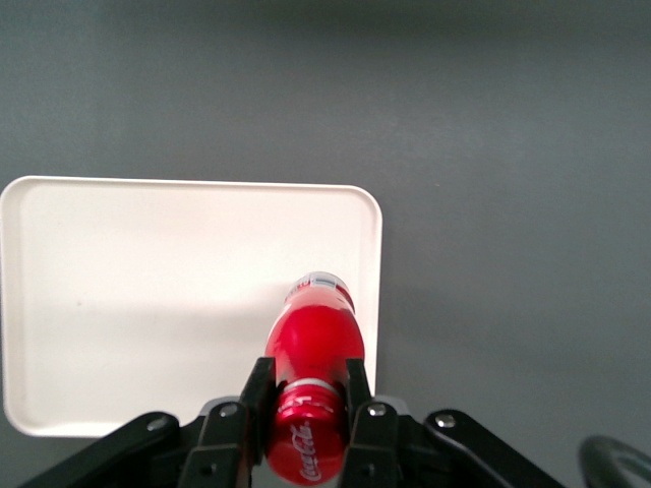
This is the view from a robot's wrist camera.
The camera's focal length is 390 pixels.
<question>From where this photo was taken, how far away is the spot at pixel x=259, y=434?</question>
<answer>127 millimeters</answer>
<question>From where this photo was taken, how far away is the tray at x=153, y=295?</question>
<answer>400 millimeters</answer>
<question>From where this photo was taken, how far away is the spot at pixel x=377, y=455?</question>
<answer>82 millimeters</answer>
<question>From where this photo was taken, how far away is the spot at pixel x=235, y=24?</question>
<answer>383 millimeters</answer>
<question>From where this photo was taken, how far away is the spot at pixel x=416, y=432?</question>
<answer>103 millimeters</answer>
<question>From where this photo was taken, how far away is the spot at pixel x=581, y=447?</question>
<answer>425 millimeters</answer>
